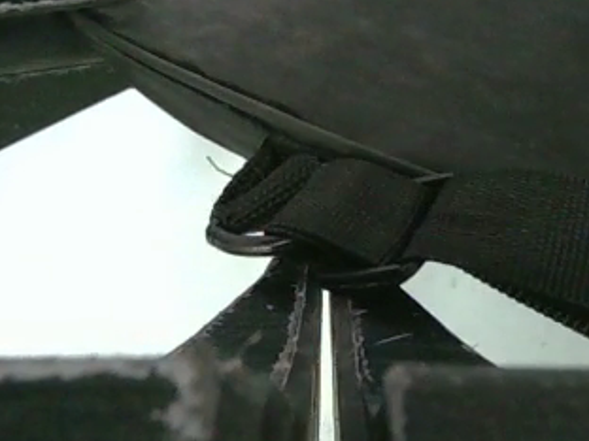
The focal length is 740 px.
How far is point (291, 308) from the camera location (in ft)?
0.32

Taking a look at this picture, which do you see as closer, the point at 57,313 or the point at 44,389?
the point at 44,389

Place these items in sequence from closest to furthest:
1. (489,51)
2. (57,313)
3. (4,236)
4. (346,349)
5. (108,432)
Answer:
(108,432) < (346,349) < (489,51) < (57,313) < (4,236)

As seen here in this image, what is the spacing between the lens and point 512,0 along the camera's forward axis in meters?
0.17

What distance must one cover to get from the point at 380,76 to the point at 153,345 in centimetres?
18.5

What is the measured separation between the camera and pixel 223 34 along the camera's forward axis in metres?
0.17

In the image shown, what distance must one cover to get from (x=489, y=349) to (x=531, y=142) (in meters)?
0.10

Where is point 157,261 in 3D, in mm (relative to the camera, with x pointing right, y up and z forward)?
(-58, -17, 321)

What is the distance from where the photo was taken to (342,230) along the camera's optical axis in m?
0.12

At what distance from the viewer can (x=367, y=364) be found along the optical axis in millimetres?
79

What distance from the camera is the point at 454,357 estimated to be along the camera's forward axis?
3.17 inches

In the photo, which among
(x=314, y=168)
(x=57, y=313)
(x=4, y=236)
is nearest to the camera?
(x=314, y=168)

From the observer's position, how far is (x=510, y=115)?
0.15 metres

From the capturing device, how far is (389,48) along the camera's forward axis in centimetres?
16.5

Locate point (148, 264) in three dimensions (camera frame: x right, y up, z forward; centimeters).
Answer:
(-6.2, -1.8, 32.3)

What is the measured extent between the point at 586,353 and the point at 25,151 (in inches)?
12.08

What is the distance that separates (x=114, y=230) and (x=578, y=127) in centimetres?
24.0

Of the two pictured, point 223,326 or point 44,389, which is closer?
point 44,389

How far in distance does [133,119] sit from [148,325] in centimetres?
10.4

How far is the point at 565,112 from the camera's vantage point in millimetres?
152

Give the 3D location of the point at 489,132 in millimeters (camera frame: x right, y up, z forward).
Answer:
(41, 18, 152)

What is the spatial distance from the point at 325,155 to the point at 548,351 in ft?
0.37

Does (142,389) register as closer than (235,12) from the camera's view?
Yes
